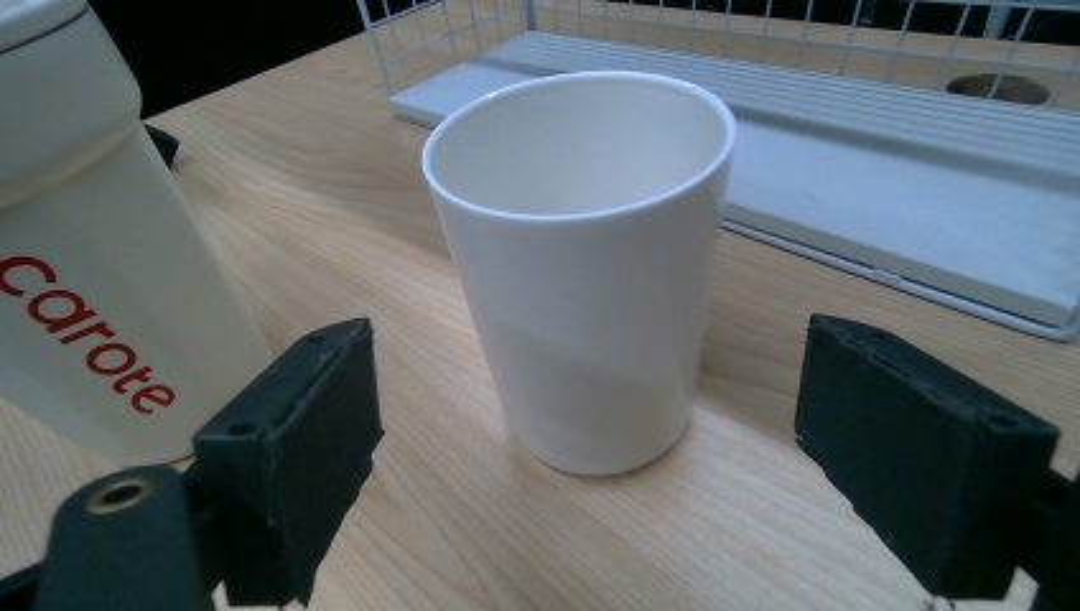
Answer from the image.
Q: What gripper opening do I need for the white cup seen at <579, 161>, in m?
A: Somewhere near 0.065 meters.
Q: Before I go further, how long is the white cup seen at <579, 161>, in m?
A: Around 0.119 meters long.
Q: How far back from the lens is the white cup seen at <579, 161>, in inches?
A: 6.9 inches from the camera.
